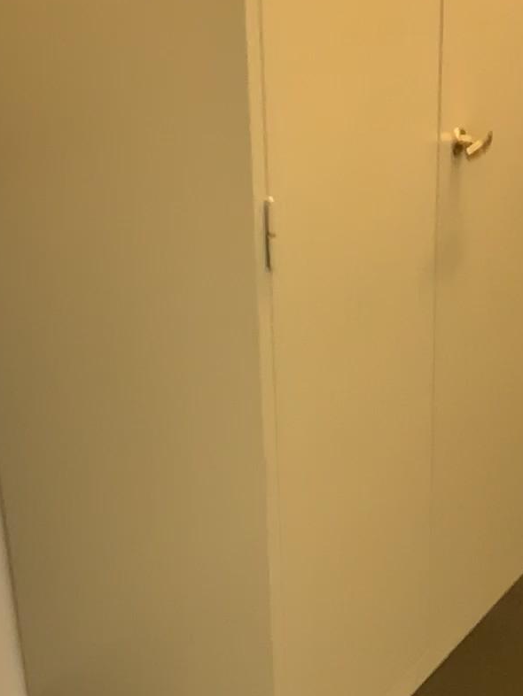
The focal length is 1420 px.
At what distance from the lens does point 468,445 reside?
2.48m

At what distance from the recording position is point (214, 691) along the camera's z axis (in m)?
2.08

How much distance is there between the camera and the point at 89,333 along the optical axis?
1992 mm

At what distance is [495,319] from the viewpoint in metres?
2.48

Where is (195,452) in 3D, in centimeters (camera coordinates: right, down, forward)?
(-9, 14, 195)

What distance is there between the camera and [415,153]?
2114 millimetres

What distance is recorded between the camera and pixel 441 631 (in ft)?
8.32

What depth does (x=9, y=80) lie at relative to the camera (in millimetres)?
1908

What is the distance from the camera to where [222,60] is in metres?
1.71

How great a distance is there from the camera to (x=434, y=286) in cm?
224
